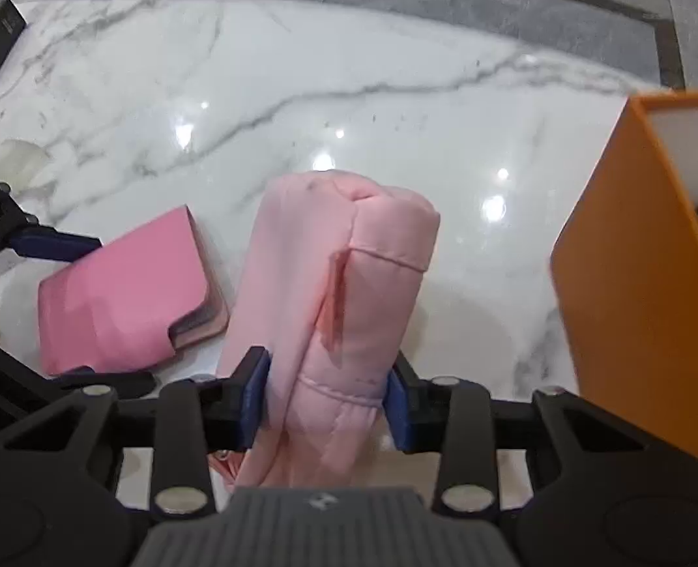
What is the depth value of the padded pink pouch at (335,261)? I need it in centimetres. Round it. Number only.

11

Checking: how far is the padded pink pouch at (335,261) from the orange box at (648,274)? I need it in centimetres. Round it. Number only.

10

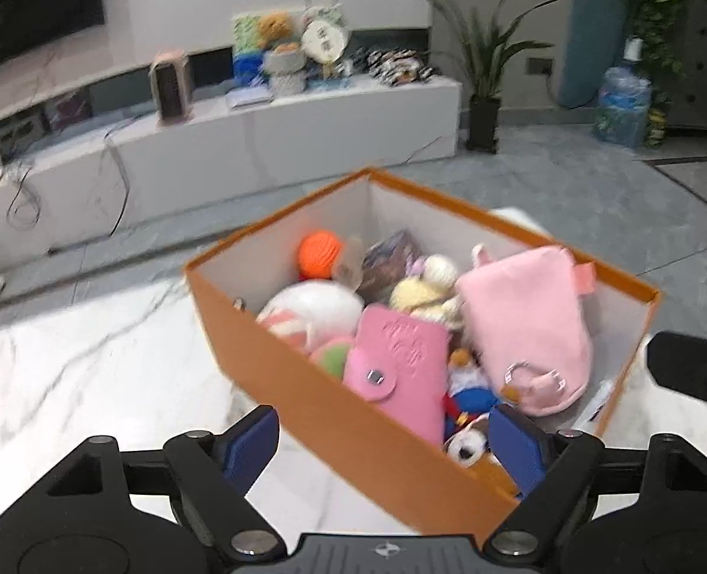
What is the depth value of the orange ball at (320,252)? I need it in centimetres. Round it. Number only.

38

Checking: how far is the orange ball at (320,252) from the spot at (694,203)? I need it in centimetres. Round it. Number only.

179

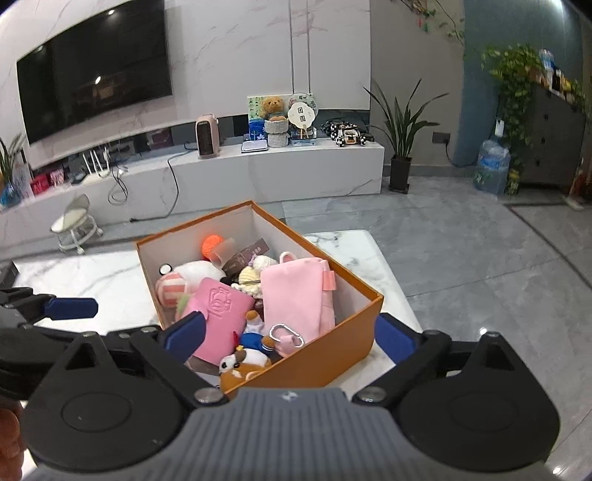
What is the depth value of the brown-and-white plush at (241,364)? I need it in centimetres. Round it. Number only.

27

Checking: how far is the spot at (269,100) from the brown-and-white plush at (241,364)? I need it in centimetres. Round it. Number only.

150

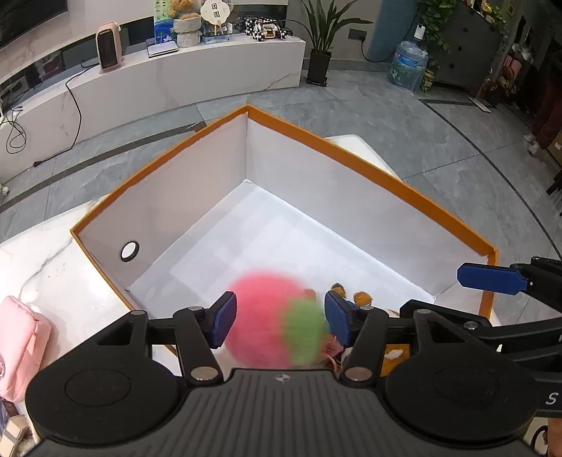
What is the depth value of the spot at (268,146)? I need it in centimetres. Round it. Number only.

29

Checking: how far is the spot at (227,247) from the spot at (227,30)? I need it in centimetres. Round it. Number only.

139

